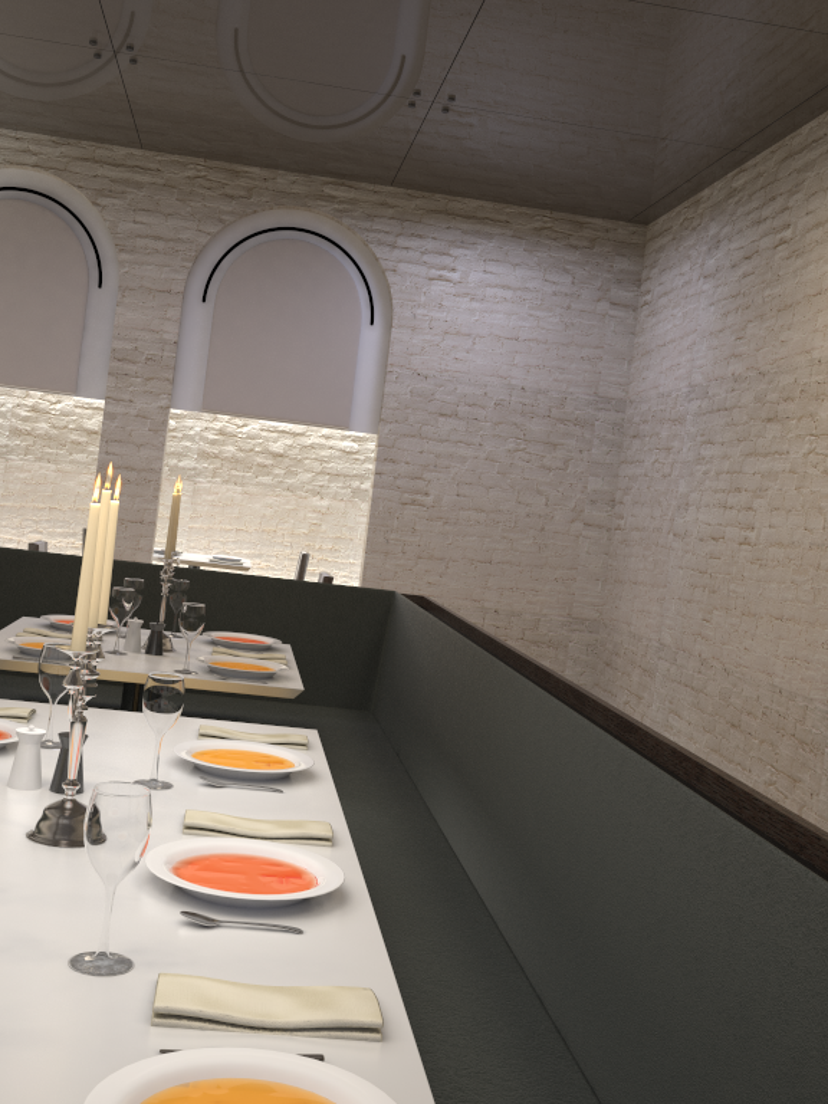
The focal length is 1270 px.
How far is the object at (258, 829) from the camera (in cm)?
239.0
